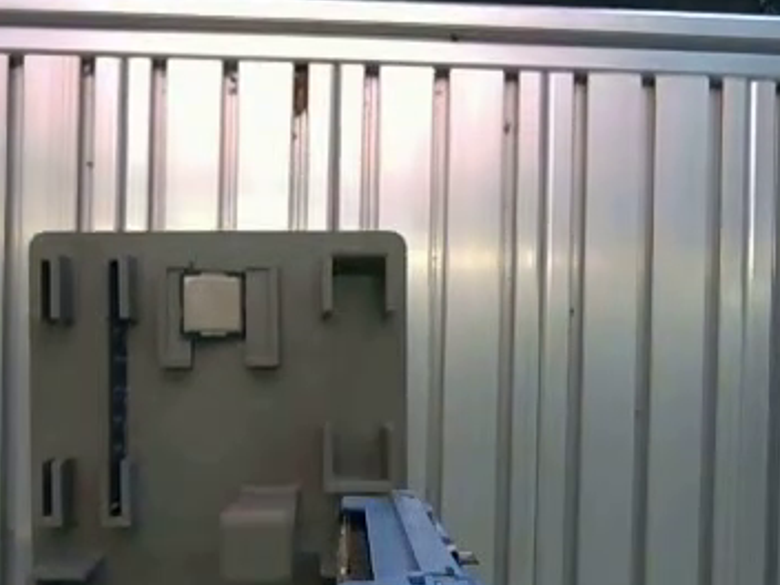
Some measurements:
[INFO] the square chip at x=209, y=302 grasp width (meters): 0.032
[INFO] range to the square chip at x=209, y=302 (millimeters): 477
